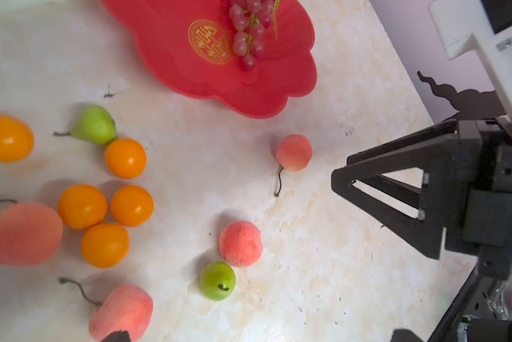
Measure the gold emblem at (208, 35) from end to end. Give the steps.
Real size ≈ 6.0 cm
Opposite edges: (205, 19), (215, 64)
Size in pixels = sqrt((215 - 205)^2 + (64 - 19)^2) = 46 px
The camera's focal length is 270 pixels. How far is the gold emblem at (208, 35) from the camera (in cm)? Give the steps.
Distance from the camera = focal length * real size / size in pixels = 270 * 6.0 / 46 = 35.2 cm
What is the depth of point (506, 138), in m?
0.15
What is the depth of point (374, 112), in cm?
46.9
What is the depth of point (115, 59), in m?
0.28
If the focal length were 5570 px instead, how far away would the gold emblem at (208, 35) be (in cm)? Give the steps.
Distance from the camera = focal length * real size / size in pixels = 5570 * 6.0 / 46 = 726.5 cm
